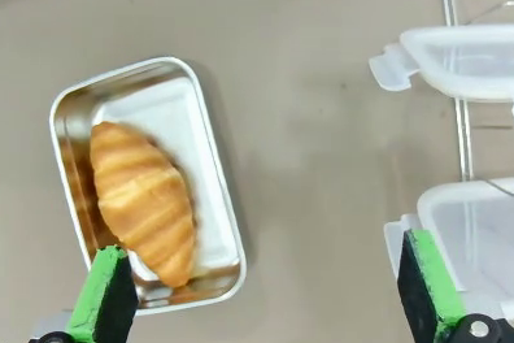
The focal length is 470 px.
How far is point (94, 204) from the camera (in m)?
0.367
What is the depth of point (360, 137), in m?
0.366
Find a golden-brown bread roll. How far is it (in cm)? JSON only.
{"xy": [142, 190], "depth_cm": 34.7}
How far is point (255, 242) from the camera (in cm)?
38.4
